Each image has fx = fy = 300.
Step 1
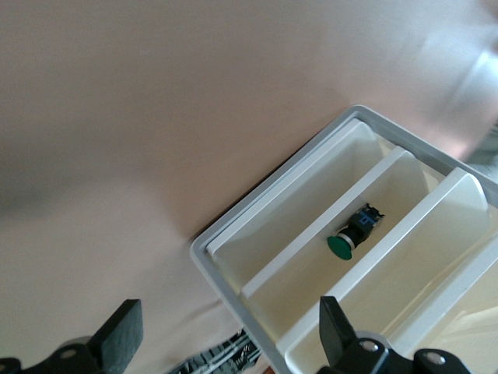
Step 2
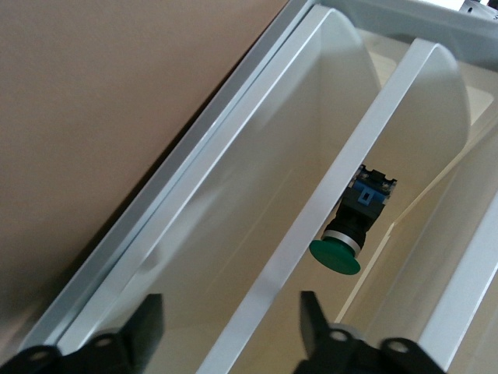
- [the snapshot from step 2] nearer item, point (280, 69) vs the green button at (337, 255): point (280, 69)
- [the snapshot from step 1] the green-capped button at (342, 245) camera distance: 14.8 inches
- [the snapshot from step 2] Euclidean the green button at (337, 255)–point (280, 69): 5.1 inches
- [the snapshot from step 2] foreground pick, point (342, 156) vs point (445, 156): point (342, 156)
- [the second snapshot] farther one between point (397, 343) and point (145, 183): point (145, 183)
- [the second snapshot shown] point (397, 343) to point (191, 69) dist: 5.9 inches
